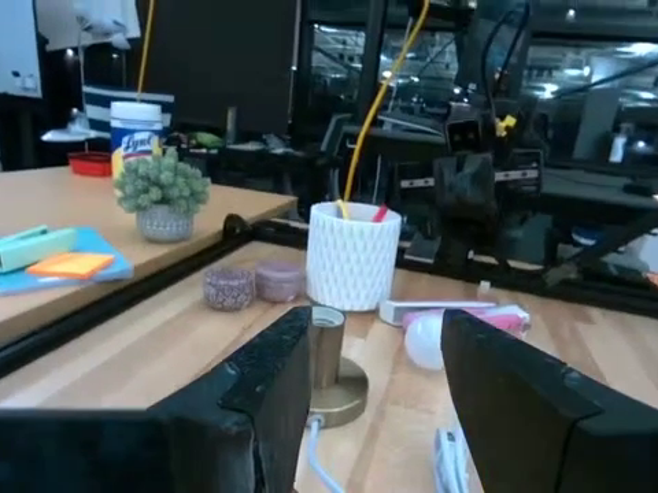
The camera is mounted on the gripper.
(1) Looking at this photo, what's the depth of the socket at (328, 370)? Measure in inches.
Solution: roughly 14.9 inches
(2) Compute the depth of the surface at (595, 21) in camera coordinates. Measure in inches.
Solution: roughly 125.7 inches
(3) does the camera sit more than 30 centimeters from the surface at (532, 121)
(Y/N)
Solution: Y
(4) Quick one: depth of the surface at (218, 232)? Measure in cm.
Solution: roughly 84.2 centimeters
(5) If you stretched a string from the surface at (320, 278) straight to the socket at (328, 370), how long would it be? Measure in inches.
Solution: roughly 8.5 inches
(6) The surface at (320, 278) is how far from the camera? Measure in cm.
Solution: roughly 58.3 centimeters
